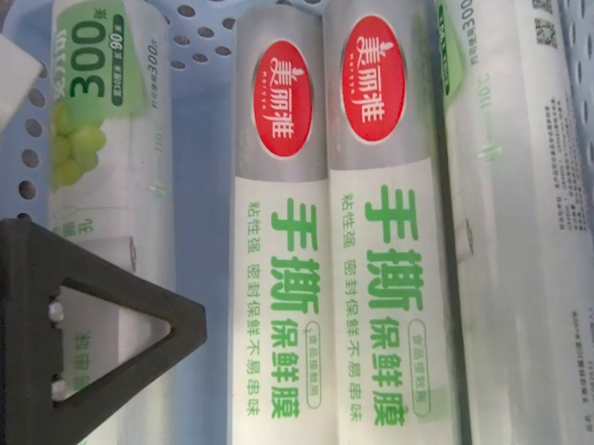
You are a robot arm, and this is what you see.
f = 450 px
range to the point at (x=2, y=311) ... 0.12 m
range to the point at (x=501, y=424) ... 0.14 m
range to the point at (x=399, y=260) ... 0.16 m
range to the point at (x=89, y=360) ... 0.15 m
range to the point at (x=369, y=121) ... 0.18 m
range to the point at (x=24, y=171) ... 0.22 m
